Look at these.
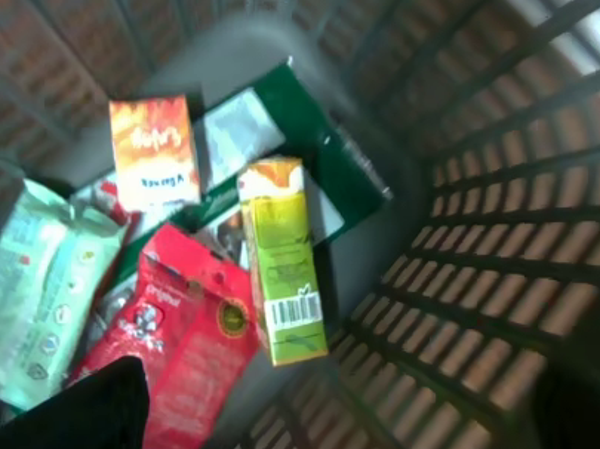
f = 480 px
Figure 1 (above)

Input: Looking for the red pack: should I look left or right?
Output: left
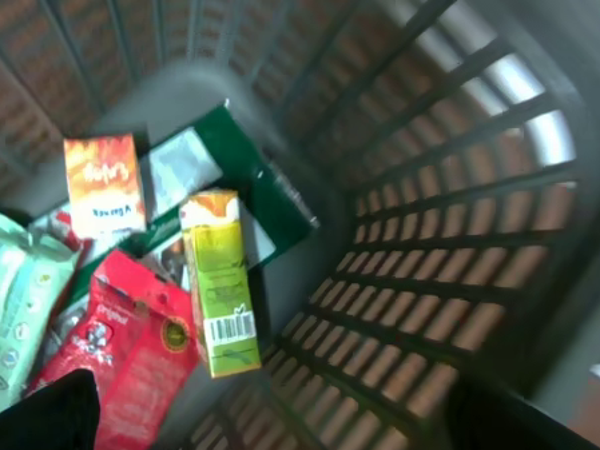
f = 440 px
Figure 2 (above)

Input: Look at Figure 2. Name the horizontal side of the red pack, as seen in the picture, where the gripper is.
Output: right
